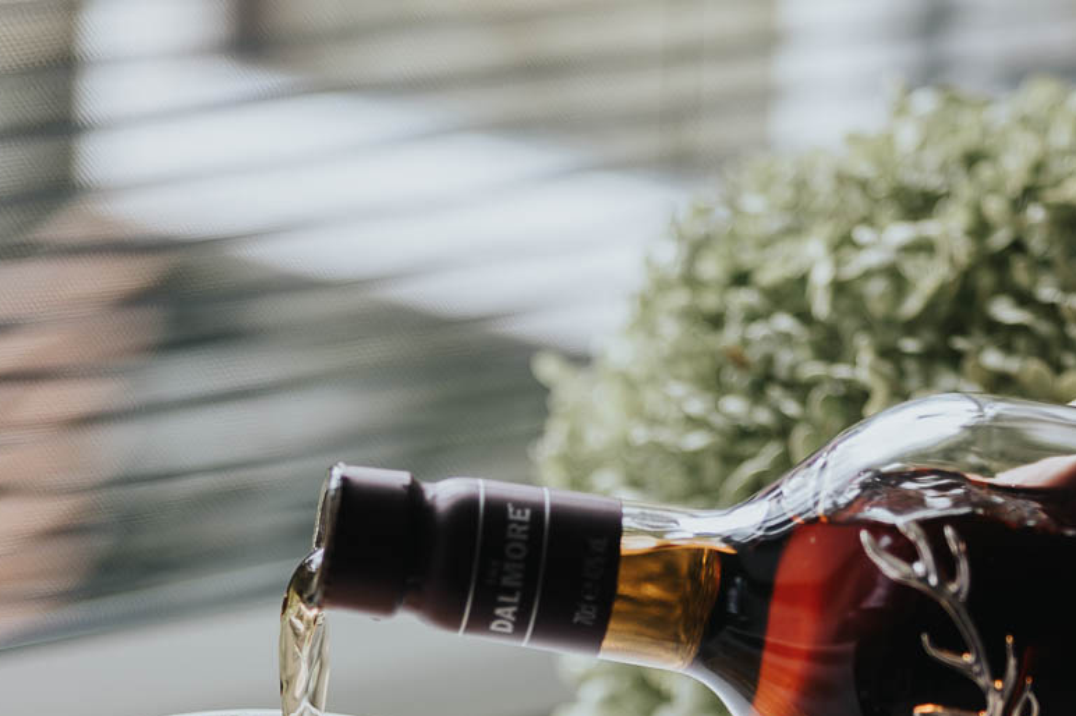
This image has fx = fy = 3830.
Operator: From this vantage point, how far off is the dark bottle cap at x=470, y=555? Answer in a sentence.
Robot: The dark bottle cap at x=470, y=555 has a depth from the camera of 0.730 m.
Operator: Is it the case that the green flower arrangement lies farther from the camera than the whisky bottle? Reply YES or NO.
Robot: YES.
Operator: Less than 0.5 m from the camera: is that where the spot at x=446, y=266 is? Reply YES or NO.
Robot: NO.
